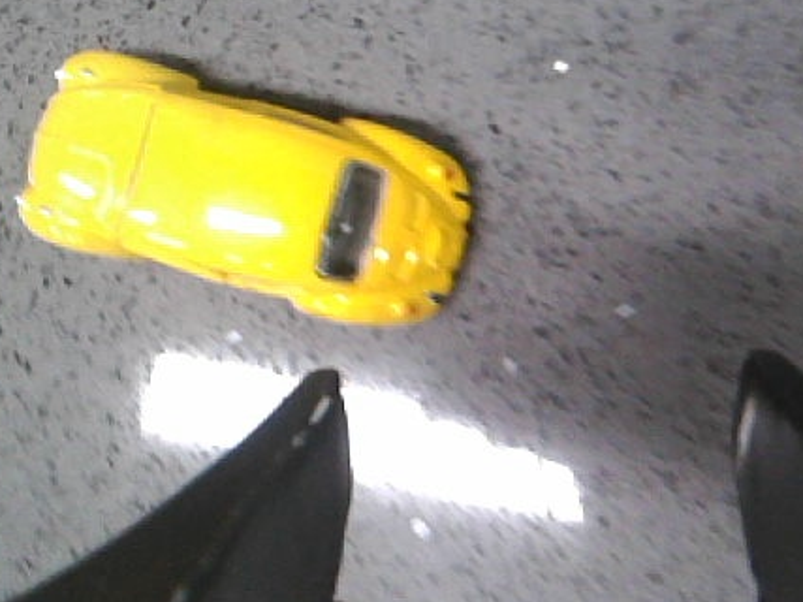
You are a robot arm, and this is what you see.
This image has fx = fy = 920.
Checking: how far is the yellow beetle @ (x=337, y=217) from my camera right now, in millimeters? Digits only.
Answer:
203
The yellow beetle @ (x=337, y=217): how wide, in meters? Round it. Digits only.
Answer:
0.04
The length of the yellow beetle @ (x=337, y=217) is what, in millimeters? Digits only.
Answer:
103
